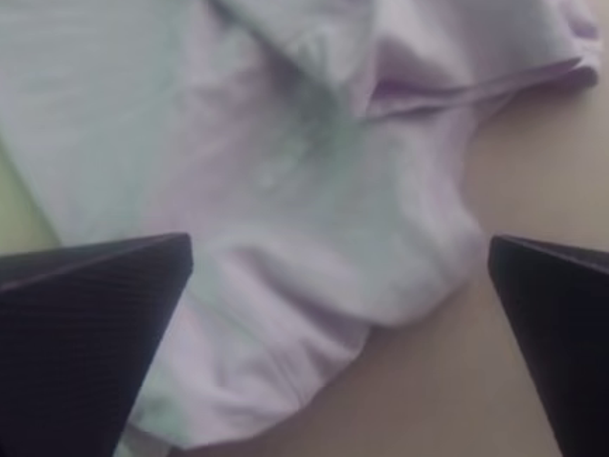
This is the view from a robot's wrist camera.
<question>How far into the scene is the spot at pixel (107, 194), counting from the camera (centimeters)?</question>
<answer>30.4</answer>
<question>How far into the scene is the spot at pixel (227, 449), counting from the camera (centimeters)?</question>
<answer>26.0</answer>
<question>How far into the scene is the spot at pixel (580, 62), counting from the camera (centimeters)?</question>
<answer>26.7</answer>
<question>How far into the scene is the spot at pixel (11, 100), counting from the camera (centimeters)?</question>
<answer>34.5</answer>
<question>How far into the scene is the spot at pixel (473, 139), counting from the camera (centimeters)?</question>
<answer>29.0</answer>
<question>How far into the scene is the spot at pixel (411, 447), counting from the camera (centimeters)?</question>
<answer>24.8</answer>
